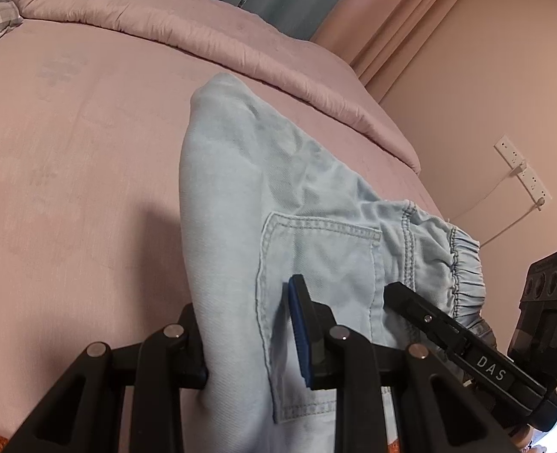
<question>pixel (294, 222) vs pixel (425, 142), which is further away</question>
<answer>Pixel (425, 142), by depth.</answer>
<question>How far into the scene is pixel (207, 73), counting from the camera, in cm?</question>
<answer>49.9 cm from the camera.</answer>
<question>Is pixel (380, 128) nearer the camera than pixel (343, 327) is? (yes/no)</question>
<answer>No</answer>
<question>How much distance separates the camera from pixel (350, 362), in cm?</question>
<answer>Approximately 6.8 cm.</answer>
